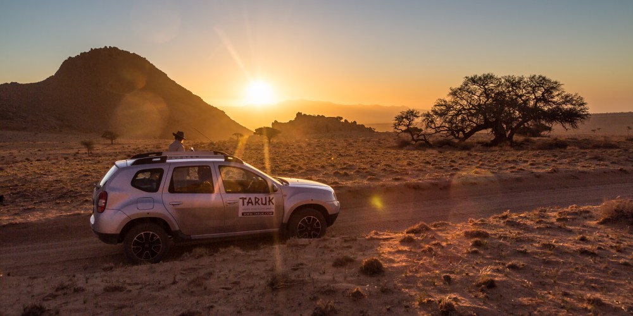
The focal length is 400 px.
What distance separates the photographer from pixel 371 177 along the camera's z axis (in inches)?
701

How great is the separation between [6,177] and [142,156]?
15812mm

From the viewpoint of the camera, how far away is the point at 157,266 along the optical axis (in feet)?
22.4

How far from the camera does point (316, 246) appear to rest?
778cm

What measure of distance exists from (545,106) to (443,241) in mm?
42017

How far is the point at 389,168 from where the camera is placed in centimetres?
2130

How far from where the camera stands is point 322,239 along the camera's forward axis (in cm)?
827

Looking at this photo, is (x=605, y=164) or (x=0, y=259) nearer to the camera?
(x=0, y=259)

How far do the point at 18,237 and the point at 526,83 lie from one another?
46.7m

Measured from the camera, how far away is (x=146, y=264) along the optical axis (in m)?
7.03

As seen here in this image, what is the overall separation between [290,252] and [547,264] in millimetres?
4319

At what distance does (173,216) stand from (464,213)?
26.4 ft

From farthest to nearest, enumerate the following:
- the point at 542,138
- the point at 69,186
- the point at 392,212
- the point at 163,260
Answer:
the point at 542,138
the point at 69,186
the point at 392,212
the point at 163,260

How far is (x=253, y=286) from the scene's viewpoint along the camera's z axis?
585 cm

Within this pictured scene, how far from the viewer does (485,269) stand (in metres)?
6.34

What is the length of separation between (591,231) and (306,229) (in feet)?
20.0

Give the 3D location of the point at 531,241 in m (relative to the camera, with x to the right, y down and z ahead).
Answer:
(4.17, 1.63, 7.83)

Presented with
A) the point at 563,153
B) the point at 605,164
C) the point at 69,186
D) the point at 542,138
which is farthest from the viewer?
the point at 542,138

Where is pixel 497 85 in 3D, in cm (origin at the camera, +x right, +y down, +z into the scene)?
(2020, -814, 4494)

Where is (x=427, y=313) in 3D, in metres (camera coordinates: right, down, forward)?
(1.36, 1.90, 4.93)

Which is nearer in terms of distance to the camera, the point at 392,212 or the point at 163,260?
the point at 163,260

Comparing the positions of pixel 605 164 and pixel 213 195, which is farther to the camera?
pixel 605 164

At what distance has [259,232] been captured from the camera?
26.1 feet
